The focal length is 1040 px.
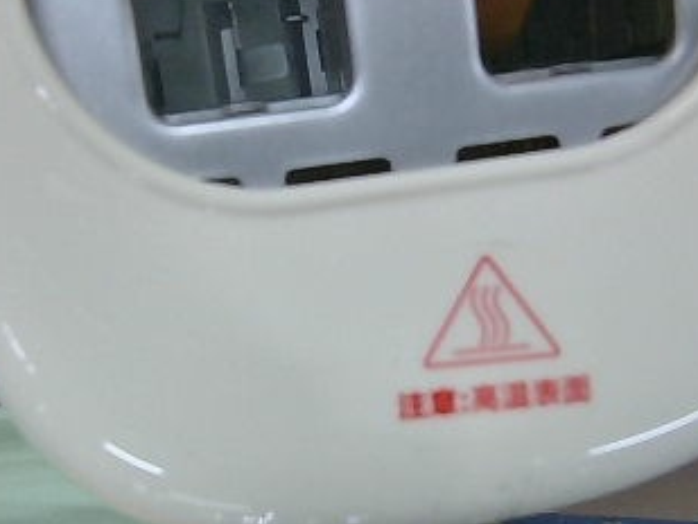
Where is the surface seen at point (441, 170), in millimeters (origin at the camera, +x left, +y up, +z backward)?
(-12, 11, -133)

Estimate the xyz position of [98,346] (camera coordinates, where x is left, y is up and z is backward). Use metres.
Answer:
(0.031, -0.011, -0.130)

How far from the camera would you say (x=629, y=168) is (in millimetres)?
134

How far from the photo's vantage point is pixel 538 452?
0.135 meters

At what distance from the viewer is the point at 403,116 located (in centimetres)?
13.5

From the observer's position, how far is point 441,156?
0.135 metres

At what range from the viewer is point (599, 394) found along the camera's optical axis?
5.31 inches

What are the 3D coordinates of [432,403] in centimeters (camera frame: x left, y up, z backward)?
(-1.1, -1.8, -13.3)

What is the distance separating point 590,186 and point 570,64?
0.062ft

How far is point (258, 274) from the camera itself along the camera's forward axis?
130 mm

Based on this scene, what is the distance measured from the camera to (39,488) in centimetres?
28.0

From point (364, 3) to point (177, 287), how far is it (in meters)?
0.042

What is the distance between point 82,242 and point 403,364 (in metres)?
0.042

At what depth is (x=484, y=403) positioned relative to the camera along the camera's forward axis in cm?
13.3

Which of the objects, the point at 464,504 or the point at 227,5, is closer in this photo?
the point at 464,504

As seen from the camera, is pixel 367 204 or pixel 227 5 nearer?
pixel 367 204

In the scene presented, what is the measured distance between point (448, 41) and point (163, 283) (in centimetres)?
4.7

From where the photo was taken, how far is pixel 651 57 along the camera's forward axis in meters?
0.139

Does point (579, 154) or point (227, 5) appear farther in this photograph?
point (227, 5)

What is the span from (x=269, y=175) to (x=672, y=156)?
0.169ft

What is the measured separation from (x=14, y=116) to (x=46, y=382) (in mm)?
33
